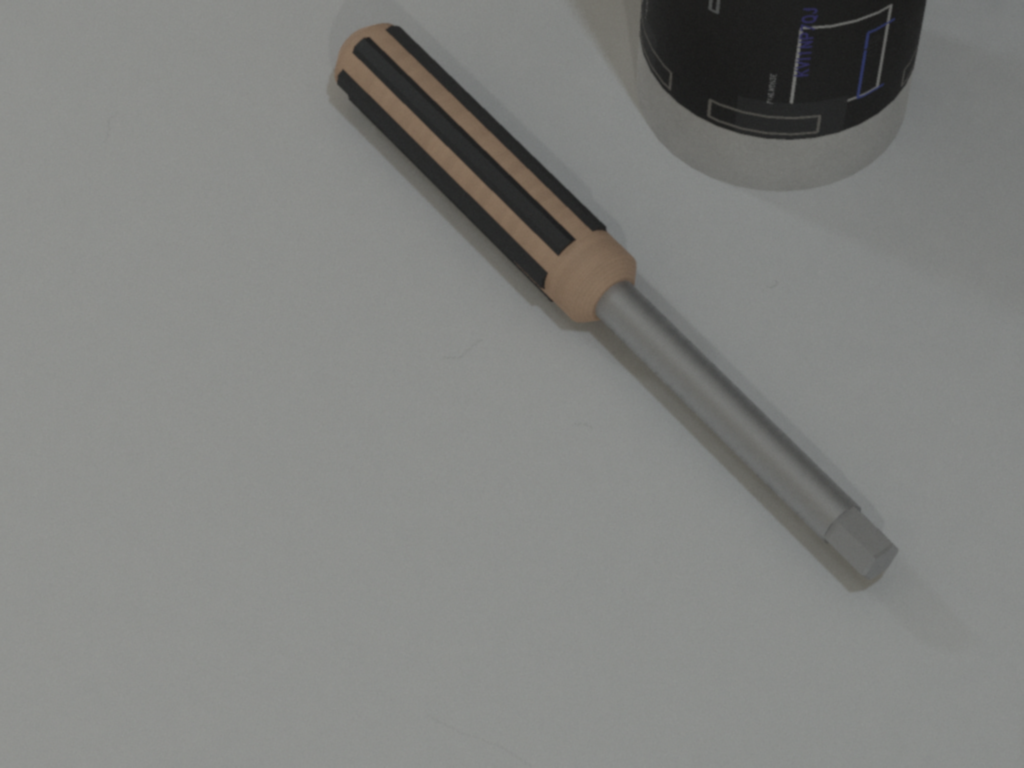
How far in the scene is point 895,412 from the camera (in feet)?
1.757

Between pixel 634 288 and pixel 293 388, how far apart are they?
0.209 ft

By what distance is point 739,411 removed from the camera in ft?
1.704

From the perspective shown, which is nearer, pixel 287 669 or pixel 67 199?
pixel 287 669

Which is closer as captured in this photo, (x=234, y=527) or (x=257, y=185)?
(x=234, y=527)

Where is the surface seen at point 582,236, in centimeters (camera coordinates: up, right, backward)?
(2.7, 1.3, -53.7)

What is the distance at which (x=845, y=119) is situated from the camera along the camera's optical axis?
0.552 metres

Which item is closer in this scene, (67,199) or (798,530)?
(798,530)

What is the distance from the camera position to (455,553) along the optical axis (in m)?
0.516

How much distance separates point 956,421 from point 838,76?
0.066 meters

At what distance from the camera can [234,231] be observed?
55.8 cm

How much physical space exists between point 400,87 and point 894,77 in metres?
0.092

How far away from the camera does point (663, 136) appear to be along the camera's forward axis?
570 millimetres

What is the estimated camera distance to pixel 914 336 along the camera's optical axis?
546 mm

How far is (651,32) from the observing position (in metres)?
0.556

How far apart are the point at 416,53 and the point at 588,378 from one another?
0.073 m

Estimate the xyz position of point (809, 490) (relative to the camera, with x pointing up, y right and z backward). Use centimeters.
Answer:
(-1.8, 5.1, -51.0)
